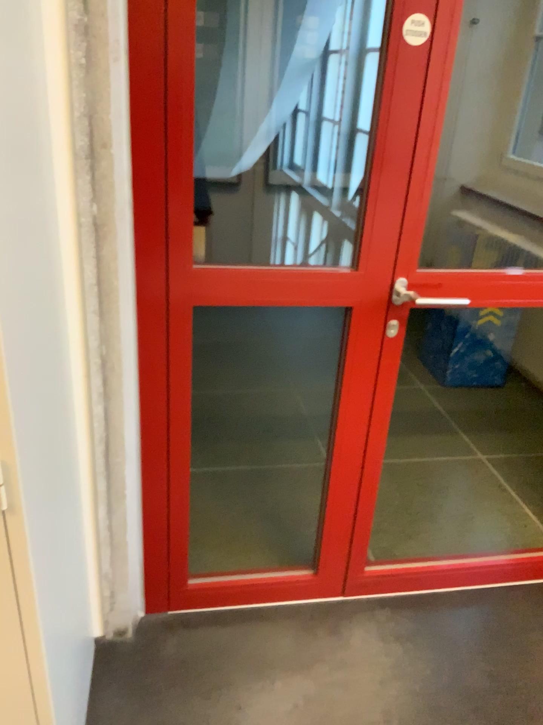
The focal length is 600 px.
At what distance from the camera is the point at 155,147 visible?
129 centimetres

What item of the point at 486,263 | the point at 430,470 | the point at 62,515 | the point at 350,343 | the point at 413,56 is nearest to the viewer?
the point at 62,515

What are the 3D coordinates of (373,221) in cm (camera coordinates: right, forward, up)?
(24, 143, 32)

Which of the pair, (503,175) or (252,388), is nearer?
(252,388)

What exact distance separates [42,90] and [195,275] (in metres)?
0.52

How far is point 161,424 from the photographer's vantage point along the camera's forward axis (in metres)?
1.60

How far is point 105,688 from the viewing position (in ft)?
5.26

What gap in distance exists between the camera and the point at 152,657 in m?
1.71

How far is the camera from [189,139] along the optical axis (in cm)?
130

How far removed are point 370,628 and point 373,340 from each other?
91 cm

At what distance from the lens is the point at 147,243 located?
1368 millimetres

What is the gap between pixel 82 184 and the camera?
4.07 feet

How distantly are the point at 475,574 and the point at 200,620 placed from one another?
92cm

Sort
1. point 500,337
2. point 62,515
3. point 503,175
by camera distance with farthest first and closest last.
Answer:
point 503,175 → point 500,337 → point 62,515

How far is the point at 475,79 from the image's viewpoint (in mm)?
4105

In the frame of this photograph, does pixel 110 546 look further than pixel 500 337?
No

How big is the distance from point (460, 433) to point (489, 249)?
3.16 ft

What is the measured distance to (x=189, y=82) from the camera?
125 centimetres

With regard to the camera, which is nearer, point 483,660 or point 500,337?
point 483,660

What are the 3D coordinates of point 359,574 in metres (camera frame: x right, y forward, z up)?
(0.28, 1.93, -0.70)

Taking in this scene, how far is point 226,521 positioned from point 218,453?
440 mm

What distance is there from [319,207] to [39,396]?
3469 millimetres

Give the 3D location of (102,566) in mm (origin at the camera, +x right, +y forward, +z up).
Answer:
(-463, 1661, -581)
